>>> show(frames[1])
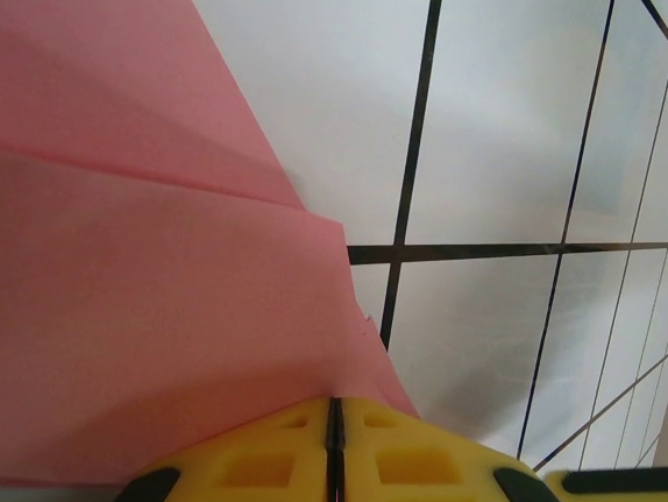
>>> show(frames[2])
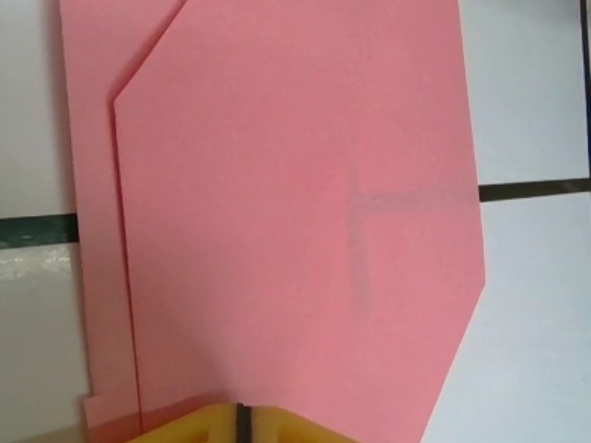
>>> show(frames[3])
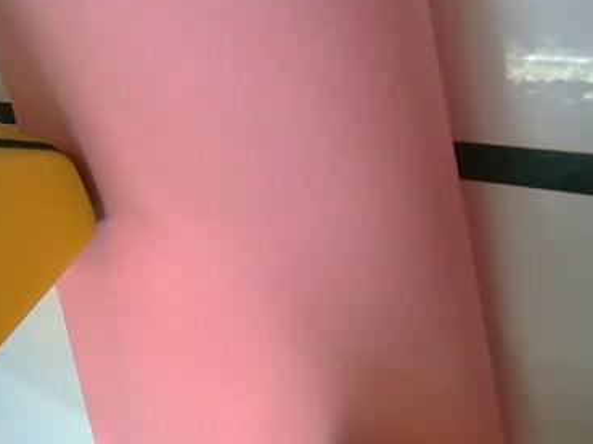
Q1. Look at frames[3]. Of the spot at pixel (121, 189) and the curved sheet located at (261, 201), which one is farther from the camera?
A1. The spot at pixel (121, 189), it's more distant.

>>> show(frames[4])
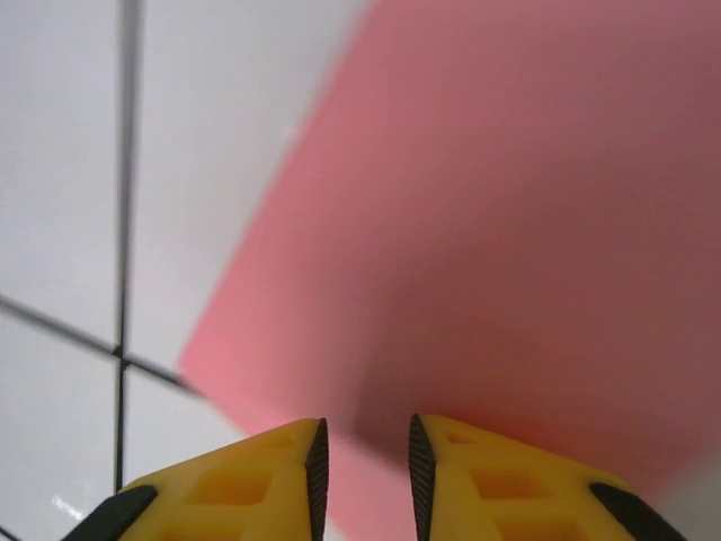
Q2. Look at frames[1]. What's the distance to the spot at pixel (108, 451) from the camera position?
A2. Close to 6.4 cm.

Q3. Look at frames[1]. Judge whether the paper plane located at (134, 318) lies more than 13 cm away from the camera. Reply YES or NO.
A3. NO

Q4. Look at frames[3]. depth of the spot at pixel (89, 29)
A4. Somewhere near 9.9 cm.

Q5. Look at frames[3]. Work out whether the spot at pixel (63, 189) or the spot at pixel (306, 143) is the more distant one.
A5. The spot at pixel (63, 189) is further away.

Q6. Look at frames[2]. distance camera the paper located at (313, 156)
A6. 10.9 cm.

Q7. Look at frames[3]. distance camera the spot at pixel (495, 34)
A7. It's 6.3 cm away.

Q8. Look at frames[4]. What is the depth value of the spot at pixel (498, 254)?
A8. 8.3 cm, roughly.

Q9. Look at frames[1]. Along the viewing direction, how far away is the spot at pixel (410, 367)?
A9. Maybe 11.5 cm.

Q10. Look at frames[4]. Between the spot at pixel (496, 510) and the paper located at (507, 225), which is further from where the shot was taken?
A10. the paper located at (507, 225)

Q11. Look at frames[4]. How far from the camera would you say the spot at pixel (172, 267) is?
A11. Around 11.5 cm.

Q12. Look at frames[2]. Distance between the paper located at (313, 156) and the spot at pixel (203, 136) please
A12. It's about 2.4 cm.

